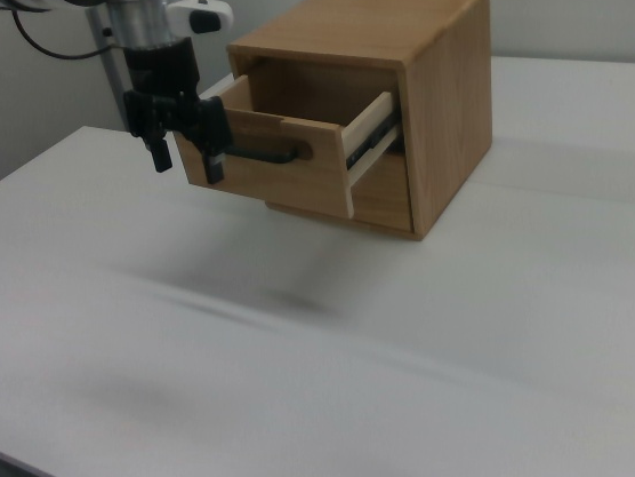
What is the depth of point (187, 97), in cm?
77.2
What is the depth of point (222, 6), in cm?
74.9
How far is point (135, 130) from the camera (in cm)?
84.7
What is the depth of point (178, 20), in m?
0.728
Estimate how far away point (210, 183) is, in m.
0.807
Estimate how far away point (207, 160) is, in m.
0.796
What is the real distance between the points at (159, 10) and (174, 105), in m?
0.110
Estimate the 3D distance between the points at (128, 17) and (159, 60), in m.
0.052
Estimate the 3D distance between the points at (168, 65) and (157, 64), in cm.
1.2
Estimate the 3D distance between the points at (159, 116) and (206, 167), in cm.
8.2
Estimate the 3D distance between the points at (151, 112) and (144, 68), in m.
0.068
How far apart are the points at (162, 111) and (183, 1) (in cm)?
13.3
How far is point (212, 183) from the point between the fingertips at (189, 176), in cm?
5.0
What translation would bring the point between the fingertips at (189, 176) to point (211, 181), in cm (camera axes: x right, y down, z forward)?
3.5, 0.7, -3.6
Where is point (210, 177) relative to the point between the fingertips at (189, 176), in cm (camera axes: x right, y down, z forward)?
3.5, 0.3, -3.8
